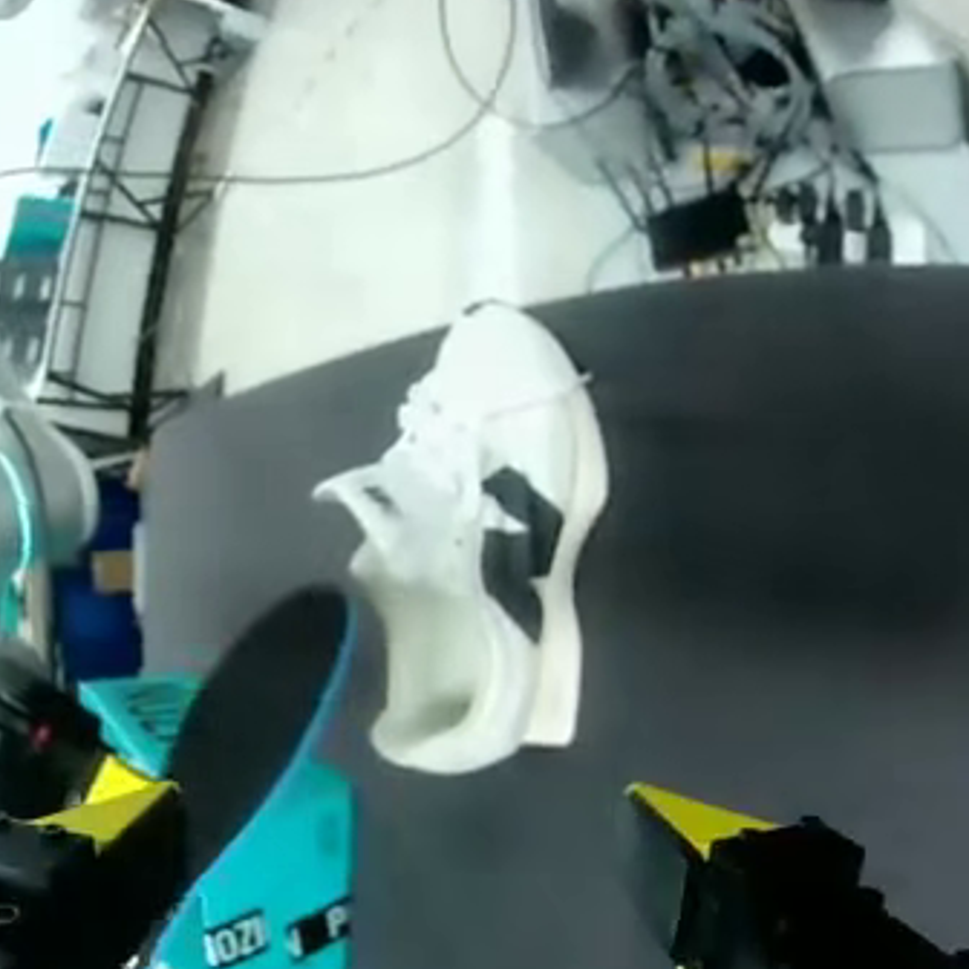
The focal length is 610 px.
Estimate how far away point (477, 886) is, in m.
0.428
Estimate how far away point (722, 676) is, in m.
0.300
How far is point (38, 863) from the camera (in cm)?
6.4
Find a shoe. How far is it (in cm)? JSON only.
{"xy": [477, 509], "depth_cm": 32.1}
